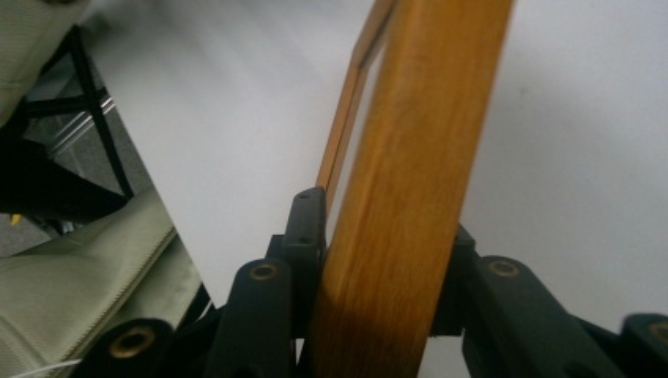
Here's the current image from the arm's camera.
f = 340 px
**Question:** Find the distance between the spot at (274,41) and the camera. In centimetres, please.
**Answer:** 22.1 cm

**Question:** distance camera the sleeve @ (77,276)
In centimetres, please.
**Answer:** 26.8 cm

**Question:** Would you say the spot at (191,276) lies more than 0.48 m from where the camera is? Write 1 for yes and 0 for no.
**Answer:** 0

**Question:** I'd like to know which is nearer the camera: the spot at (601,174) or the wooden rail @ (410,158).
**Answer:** the wooden rail @ (410,158)

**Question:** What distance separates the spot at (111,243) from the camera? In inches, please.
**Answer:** 12.3 in

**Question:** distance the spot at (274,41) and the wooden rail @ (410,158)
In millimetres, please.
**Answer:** 186 mm

